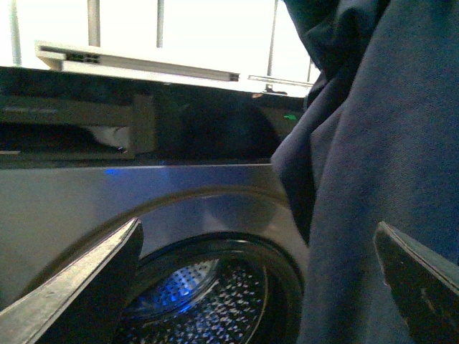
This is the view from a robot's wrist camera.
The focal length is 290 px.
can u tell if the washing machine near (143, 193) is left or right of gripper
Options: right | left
left
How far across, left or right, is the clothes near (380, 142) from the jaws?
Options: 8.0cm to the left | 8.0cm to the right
8.0cm to the right
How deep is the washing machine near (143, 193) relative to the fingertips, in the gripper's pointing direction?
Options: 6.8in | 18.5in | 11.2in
6.8in
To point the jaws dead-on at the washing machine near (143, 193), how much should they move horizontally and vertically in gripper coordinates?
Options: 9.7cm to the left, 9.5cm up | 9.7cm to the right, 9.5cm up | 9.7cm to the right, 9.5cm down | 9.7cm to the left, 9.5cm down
9.7cm to the left, 9.5cm down
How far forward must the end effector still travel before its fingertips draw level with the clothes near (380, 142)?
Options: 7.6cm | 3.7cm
7.6cm
